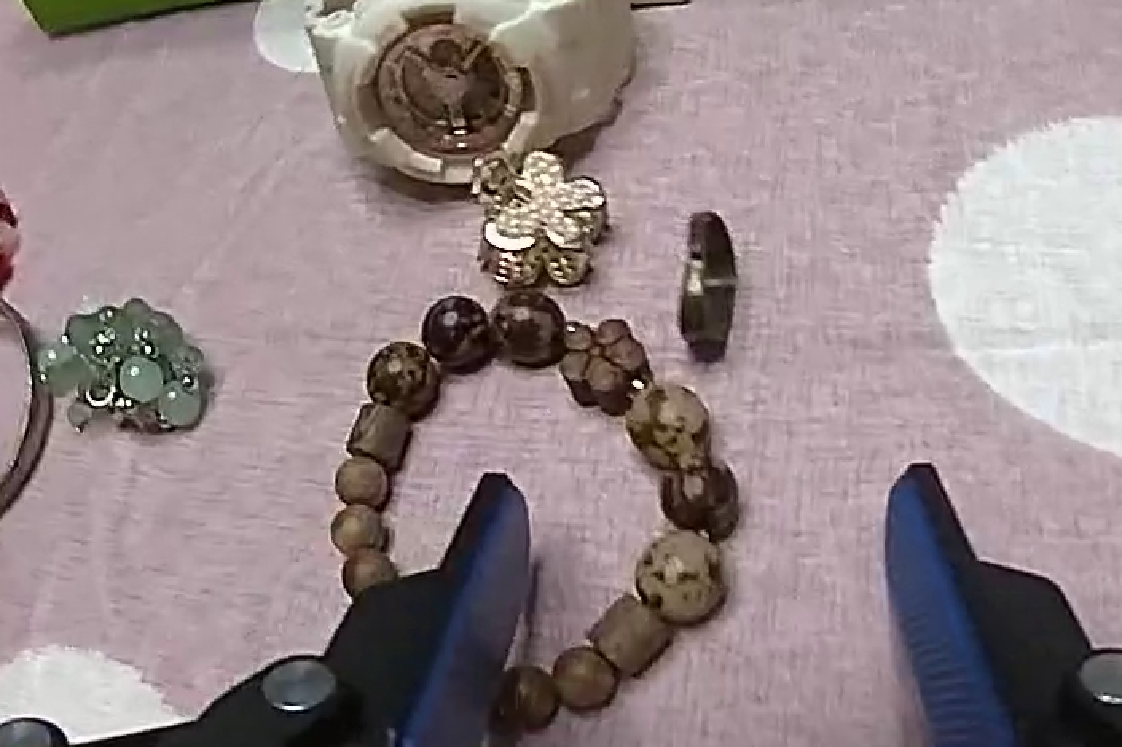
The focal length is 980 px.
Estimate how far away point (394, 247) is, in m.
0.175
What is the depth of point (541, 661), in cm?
12.3
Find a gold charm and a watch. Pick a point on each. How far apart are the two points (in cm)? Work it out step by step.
Gold charm: at (541, 214), depth ≈ 15.7 cm
Watch: at (469, 48), depth ≈ 16.0 cm
Offset across the image ≈ 3.1 cm
Depth offset = 16.0 − 15.7 = 0.3 cm
Distance = √(offset across the image² + depth offset²) = √(3.1² + 0.3²) = 3.1 cm
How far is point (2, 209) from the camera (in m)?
0.200
